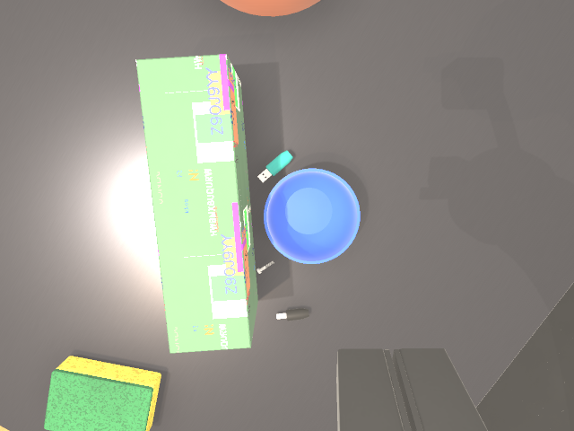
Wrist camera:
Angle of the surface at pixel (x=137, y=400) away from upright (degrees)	90 deg
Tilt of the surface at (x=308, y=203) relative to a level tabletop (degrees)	0 deg
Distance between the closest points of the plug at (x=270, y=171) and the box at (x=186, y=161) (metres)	0.010 m
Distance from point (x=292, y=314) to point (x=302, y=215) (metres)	0.102 m
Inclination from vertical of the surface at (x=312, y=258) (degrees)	9 deg
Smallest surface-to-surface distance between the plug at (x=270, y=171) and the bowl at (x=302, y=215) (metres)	0.013 m
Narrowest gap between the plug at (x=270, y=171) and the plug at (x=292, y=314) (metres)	0.134 m
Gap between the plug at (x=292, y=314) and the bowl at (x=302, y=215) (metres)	0.062 m
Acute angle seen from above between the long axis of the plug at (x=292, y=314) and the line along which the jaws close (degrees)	5 deg
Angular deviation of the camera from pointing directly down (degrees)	8 deg
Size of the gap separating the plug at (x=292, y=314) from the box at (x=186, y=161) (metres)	0.023 m
